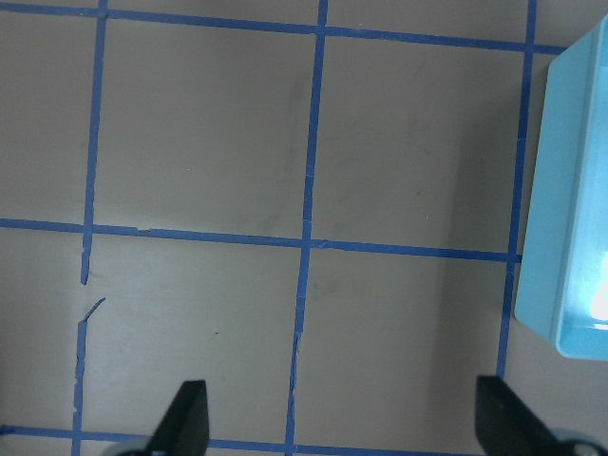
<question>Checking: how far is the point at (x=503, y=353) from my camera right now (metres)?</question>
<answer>0.514</answer>
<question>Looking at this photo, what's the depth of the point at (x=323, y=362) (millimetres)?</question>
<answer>511</answer>
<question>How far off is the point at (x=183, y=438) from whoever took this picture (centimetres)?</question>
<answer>11.8</answer>
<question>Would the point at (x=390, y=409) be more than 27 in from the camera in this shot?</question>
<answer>No.</answer>
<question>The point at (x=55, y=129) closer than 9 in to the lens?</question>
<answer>No.</answer>
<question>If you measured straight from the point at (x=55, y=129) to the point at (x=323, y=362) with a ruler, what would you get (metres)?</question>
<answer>0.401</answer>
